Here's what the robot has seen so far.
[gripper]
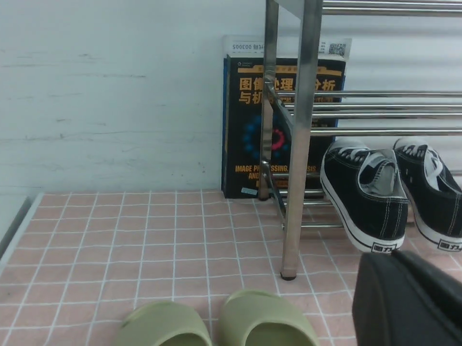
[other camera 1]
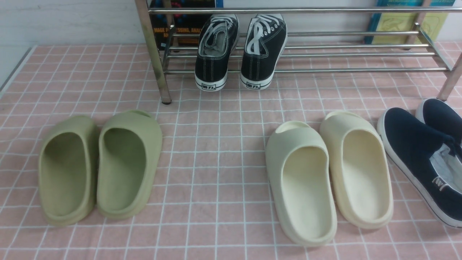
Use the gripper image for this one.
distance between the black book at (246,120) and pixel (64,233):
359 mm
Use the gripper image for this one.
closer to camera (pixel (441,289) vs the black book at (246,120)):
pixel (441,289)
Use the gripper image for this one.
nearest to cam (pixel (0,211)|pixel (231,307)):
pixel (231,307)
